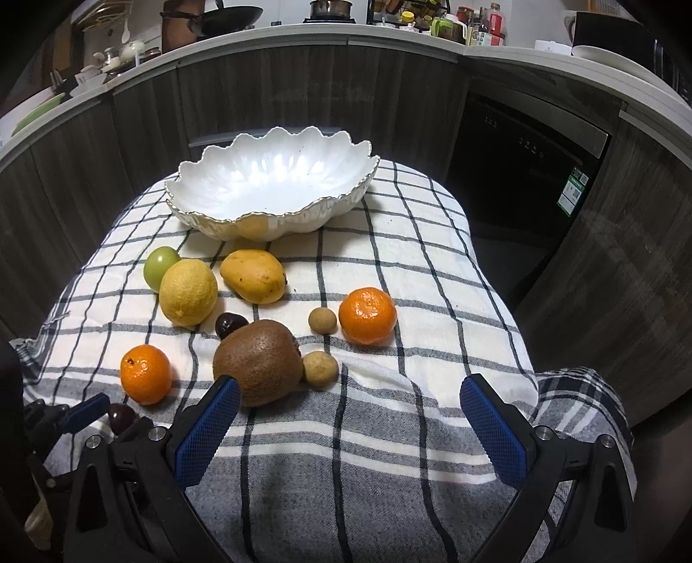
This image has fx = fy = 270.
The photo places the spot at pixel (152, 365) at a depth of 15cm.
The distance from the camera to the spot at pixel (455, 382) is 20cm.
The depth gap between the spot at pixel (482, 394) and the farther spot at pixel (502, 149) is 42cm.
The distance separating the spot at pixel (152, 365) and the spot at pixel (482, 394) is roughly 20cm.
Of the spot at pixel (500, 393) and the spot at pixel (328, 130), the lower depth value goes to the spot at pixel (500, 393).
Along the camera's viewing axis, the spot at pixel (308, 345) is 21cm out.
